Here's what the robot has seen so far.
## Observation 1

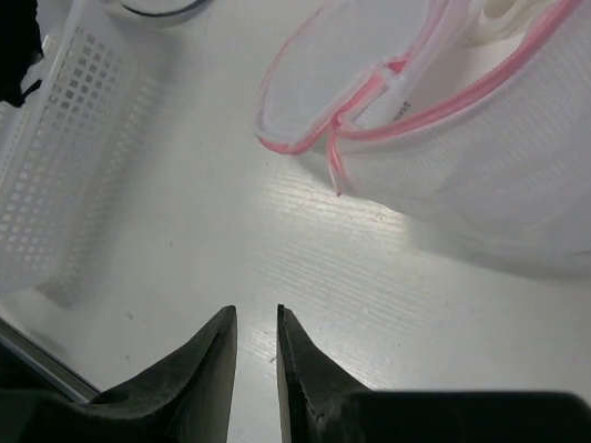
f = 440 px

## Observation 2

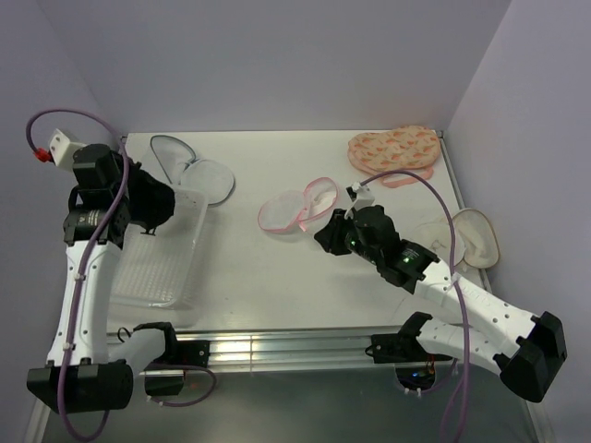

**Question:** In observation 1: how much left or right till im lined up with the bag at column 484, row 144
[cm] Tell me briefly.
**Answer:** 8.5cm right or so.

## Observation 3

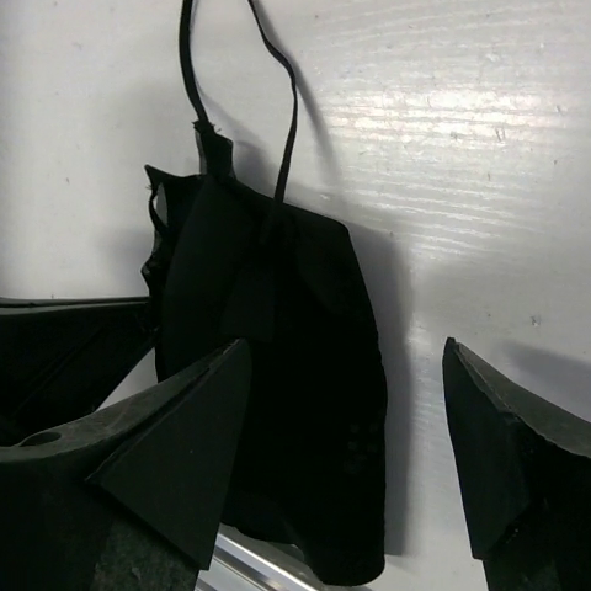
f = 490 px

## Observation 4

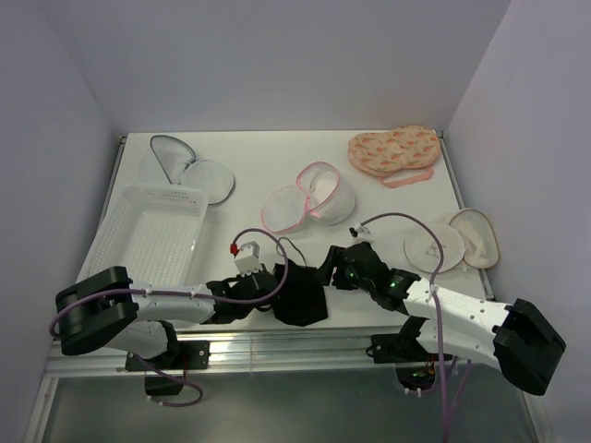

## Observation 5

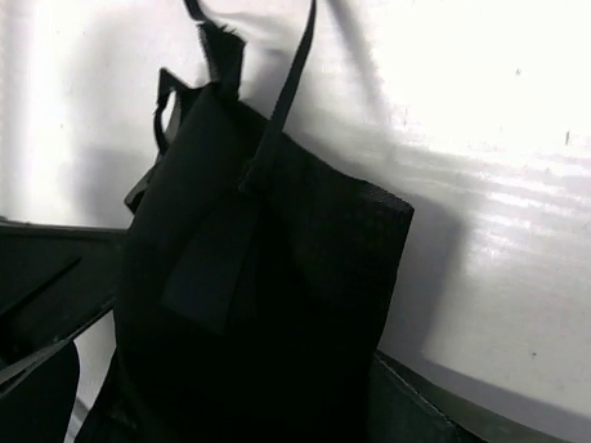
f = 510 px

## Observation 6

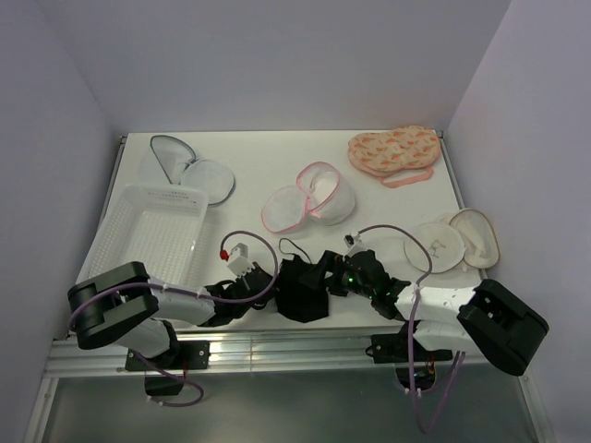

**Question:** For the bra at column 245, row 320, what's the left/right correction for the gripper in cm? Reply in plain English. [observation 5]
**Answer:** 1.0cm right to line up with the bra at column 245, row 320.

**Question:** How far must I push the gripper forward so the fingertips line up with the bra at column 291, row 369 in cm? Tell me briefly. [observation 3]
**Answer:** Estimated 1.6cm.

